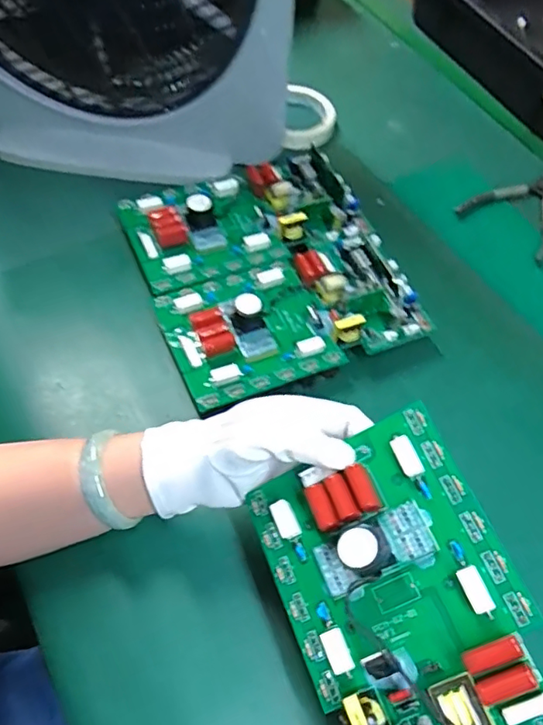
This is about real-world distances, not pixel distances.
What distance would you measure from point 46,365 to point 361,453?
30.8 cm

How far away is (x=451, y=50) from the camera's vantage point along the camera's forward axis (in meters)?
0.758

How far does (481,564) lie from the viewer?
10.66 inches

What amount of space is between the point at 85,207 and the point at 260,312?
0.837 ft

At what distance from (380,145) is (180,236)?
293 millimetres

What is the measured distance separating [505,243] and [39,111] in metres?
0.501

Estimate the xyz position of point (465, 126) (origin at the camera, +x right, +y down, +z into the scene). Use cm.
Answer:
(24.5, -29.1, 73.0)

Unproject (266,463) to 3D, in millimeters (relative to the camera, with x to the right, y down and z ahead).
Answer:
(-3, 62, 324)

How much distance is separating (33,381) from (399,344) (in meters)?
0.325

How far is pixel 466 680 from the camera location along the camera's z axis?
24.0 centimetres

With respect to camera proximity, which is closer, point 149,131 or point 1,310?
point 1,310

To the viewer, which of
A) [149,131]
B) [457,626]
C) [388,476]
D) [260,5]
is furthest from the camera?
[149,131]

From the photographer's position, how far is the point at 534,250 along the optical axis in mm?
593

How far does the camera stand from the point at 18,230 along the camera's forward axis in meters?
0.585

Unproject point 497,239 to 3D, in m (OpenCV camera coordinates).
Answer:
(0.240, -0.126, 0.596)

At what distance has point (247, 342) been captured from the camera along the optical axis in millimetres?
468

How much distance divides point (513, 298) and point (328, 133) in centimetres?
29.7

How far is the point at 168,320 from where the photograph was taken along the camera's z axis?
48.5 centimetres

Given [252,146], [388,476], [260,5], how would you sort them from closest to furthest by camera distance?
[388,476]
[260,5]
[252,146]

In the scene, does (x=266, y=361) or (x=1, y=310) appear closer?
(x=266, y=361)

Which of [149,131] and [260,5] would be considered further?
[149,131]

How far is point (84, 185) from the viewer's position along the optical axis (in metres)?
0.619

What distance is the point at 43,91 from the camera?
589 millimetres
